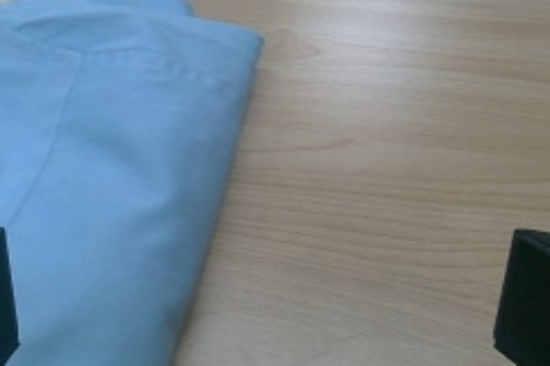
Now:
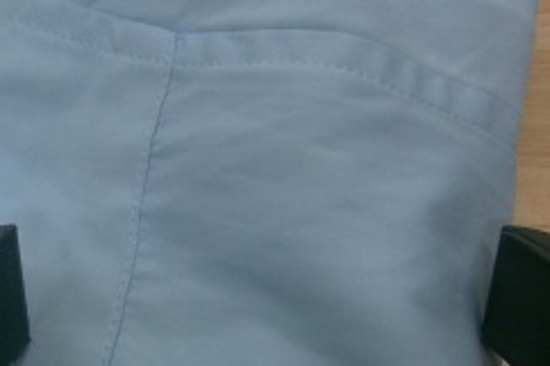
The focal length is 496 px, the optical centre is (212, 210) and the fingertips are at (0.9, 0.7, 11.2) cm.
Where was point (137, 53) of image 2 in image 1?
[64, 61]
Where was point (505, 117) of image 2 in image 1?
[229, 90]
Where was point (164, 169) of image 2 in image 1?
[72, 106]
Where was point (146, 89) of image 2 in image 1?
[66, 76]
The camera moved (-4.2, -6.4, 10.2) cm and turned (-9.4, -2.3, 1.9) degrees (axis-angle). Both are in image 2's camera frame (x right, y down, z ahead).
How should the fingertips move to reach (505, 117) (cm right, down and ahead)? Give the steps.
Same point in image 1: (229, 90)
Lens distortion: small
With the camera's turn undone = (229, 90) rotated by (9.4, 2.3, -1.9) degrees = (245, -2)
Parallax in x = 245 − 505 = -260 px
Pixels from centre = 245 − 212 = 33 px
Depth = (focal length × move right − pixels from centre × move ahead) ÷ parallax = (496 × (-4.2) − 33 × 10.2) ÷ (-260) = (-2083.2 − 336.6) ÷ (-260) = -2419.8 ÷ (-260) = 9.3 cm
Right of the camera = (x − centre x) × depth ÷ focal length = (505 − 212) × 9.3 ÷ 496 = 5.5 cm
Down from the camera = (y − centre y) × depth ÷ focal length = (117 − 210) × 9.3 ÷ 496 = -1.7 cm
Offset = (right, down, depth) − fingertips = (5.5, -1.7, 9.3) − (0.9, 0.7, 11.2) = (4.6, -2.4, -1.9) cm
Between the fingers? no
